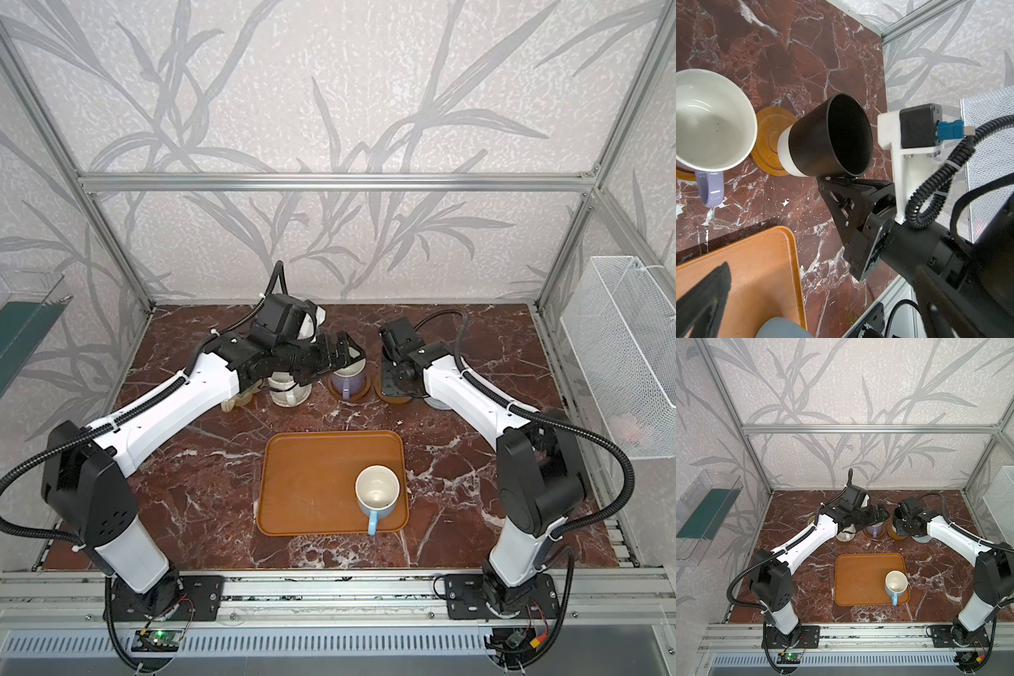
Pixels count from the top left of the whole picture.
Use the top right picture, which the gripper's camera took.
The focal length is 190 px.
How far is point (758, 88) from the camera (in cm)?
31.0
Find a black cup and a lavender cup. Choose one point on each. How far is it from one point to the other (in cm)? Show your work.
Black cup: at (826, 138), depth ≈ 19.0 cm
Lavender cup: at (704, 120), depth ≈ 24.8 cm
Difference across the image ≈ 16.1 cm
Depth difference = 24.8 - 19.0 = 5.8 cm
Total distance = sqrt(difference across the image^2 + depth difference^2) = sqrt(16.1^2 + 5.8^2) = 17.1 cm
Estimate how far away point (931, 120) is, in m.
0.143
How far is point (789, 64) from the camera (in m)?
0.353
